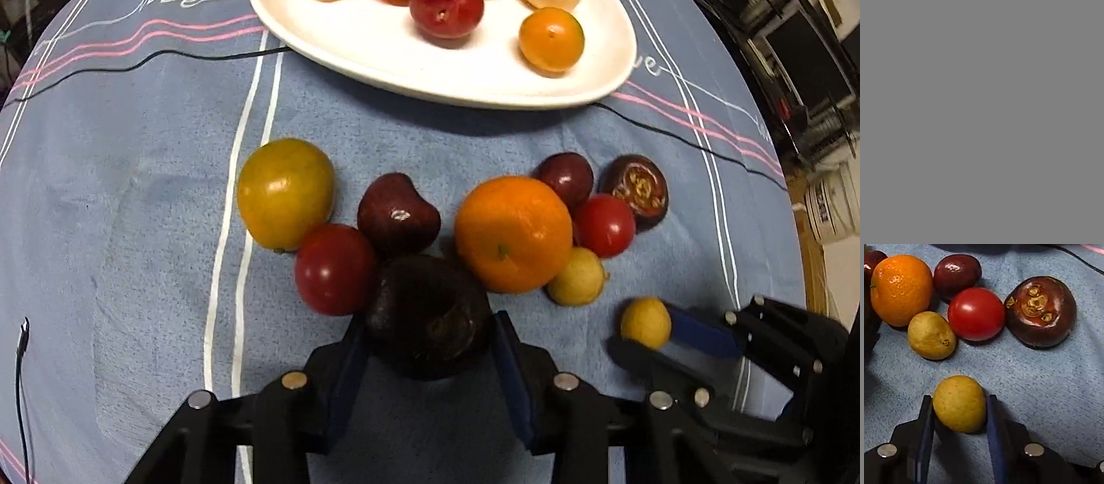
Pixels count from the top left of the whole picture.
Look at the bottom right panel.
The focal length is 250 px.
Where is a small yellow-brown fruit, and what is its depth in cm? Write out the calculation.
Pixel: (960, 404)
Edges: (959, 374), (959, 432)
Size in pixels = 432 - 374 = 58 px
Real size ~ 2.7 cm
Distance = focal length * real size / size in pixels = 250 * 2.7 / 58 = 11.6 cm
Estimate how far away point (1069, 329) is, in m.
0.126
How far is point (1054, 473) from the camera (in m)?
0.064
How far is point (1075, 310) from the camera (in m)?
0.124
